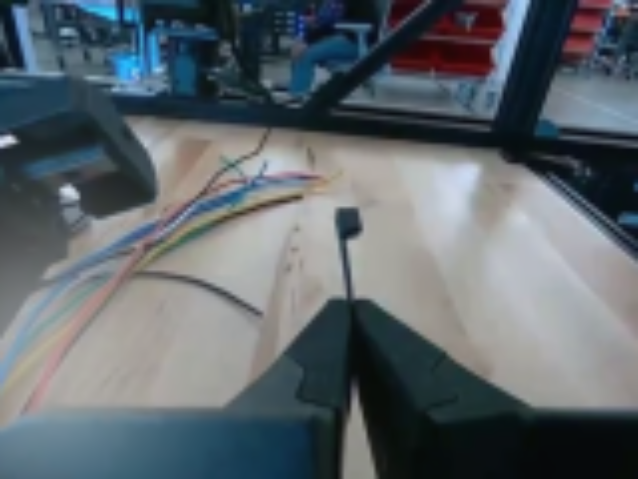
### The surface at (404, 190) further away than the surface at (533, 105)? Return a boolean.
False

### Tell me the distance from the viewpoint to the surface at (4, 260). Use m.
Its depth is about 0.152 m.

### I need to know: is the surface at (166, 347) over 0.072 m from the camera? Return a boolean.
True

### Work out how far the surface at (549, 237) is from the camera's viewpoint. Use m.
About 0.309 m from the camera.

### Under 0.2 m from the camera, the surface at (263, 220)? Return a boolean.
False

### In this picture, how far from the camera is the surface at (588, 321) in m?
Close to 0.226 m.

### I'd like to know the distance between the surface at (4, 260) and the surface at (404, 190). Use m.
0.282 m or so.

